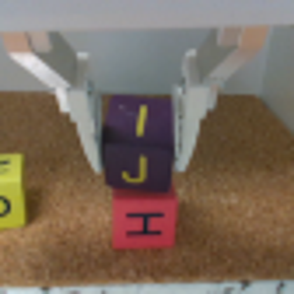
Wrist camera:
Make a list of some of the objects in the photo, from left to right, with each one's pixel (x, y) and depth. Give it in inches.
1. yellow letter block: [12, 187], 8.2 in
2. red letter block: [141, 218], 7.8 in

